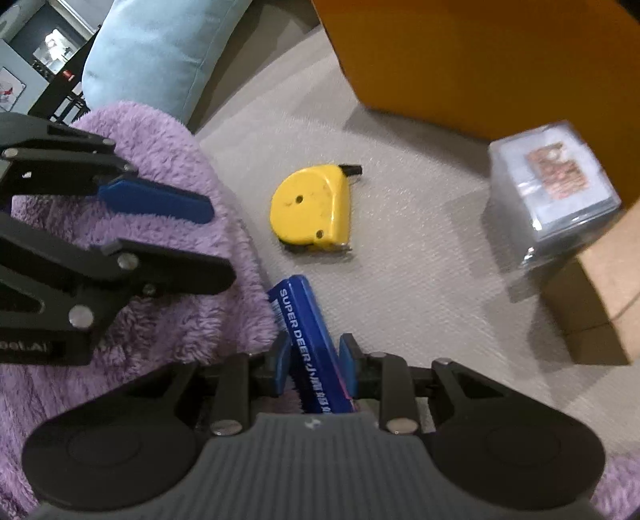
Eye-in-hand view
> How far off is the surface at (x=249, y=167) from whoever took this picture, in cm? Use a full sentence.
Seen from the camera, the surface at (x=249, y=167) lies at a depth of 22.5 centimeters.
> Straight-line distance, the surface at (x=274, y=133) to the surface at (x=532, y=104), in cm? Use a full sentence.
The surface at (x=274, y=133) and the surface at (x=532, y=104) sit about 19.4 centimeters from each other.
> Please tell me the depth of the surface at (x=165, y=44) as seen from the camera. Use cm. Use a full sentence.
The estimated depth of the surface at (x=165, y=44) from the camera is 22.6 centimeters.
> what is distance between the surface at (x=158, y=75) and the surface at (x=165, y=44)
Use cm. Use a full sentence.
The vector from the surface at (x=158, y=75) to the surface at (x=165, y=44) has a length of 3.8 centimeters.
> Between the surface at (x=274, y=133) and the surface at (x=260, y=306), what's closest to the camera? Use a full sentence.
Looking at the surface at (x=274, y=133) and the surface at (x=260, y=306), what sits nearer the lens is the surface at (x=260, y=306).
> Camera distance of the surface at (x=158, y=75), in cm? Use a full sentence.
In this image, the depth of the surface at (x=158, y=75) is roughly 24.3 centimeters.
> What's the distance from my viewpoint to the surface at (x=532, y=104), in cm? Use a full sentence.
The distance between the lens and the surface at (x=532, y=104) is 8.8 centimeters.
